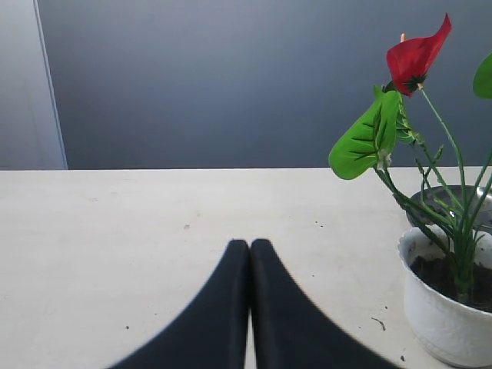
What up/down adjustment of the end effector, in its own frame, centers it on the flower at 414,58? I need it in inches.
1.7 in up.
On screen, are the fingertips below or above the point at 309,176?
Below.
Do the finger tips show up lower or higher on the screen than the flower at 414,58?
Lower.
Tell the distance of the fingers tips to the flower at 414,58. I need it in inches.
About 12.4 in.
